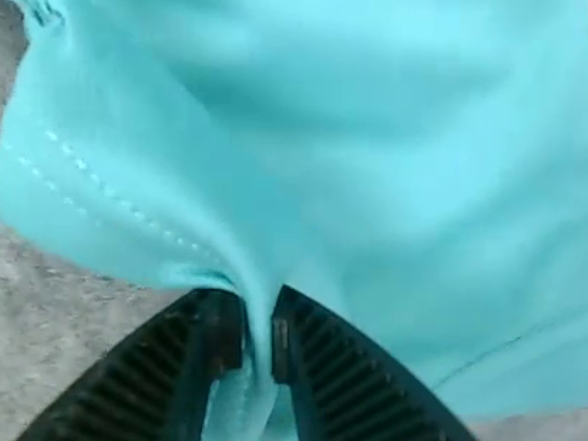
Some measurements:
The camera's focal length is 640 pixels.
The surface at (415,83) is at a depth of 16.1 centimetres.
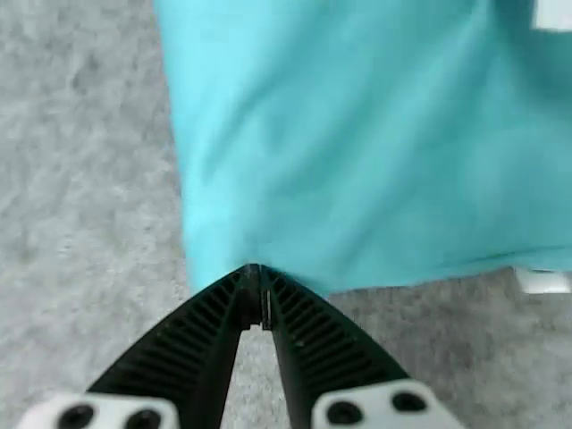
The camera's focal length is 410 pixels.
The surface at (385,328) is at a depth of 18.3 centimetres.
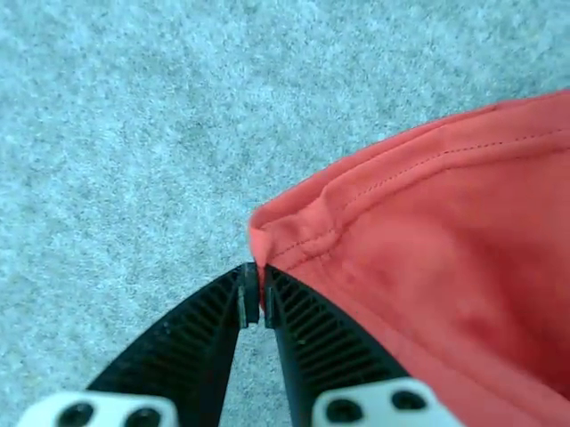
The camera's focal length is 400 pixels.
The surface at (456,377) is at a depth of 16.8 centimetres.
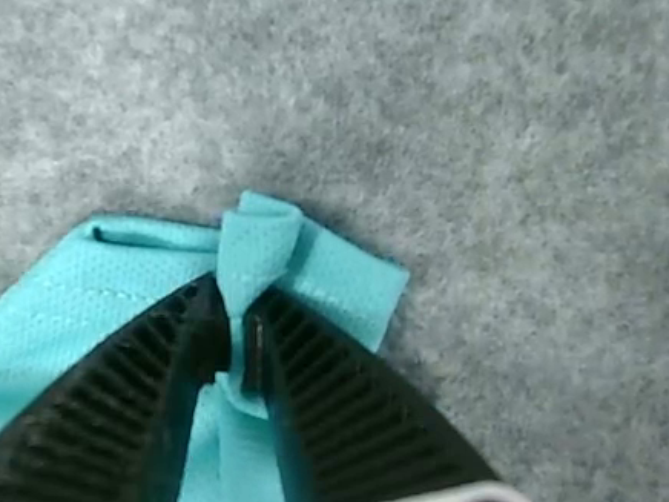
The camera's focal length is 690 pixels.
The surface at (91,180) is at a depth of 11.5 centimetres.
